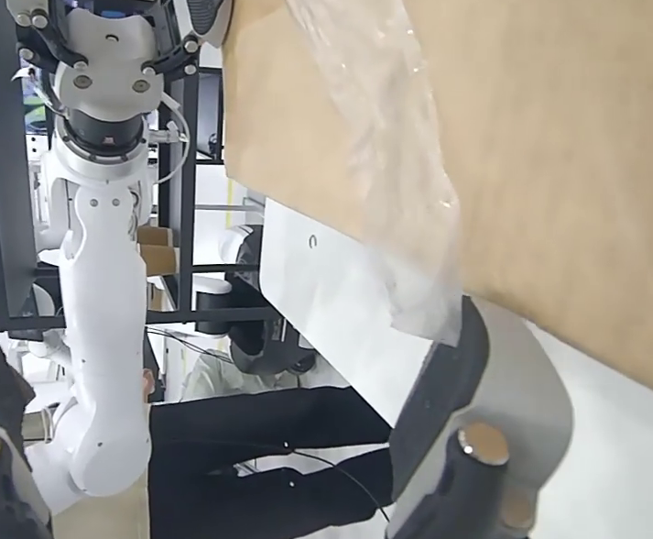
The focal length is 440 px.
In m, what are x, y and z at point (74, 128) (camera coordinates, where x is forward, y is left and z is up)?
(0.299, 0.188, 0.104)

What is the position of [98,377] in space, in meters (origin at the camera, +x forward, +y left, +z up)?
(0.443, 0.250, -0.122)

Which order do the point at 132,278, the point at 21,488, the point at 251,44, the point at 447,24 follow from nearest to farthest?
the point at 21,488
the point at 447,24
the point at 251,44
the point at 132,278

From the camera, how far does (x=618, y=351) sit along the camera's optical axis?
0.09m

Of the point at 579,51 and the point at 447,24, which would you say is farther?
the point at 447,24

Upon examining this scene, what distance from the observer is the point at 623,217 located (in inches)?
3.27

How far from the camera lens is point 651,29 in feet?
0.25

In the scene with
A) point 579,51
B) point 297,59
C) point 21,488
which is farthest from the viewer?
point 297,59

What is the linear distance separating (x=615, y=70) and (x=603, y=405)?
0.758 feet

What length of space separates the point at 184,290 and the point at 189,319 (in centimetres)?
6.3

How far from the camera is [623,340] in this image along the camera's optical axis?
84 mm

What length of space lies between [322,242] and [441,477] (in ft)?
1.50

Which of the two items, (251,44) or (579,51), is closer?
(579,51)

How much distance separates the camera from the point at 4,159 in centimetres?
65.4

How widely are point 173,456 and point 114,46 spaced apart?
87.2 cm

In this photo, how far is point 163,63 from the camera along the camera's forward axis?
265 millimetres

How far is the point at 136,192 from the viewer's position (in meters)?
0.37

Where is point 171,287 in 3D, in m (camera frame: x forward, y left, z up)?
(0.893, 0.331, -0.045)

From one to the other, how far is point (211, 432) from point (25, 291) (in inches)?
20.07

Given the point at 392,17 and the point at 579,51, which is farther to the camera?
the point at 392,17

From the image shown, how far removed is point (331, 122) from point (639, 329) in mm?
116

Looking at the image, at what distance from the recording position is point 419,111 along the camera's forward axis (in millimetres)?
123

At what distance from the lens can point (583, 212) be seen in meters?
0.09
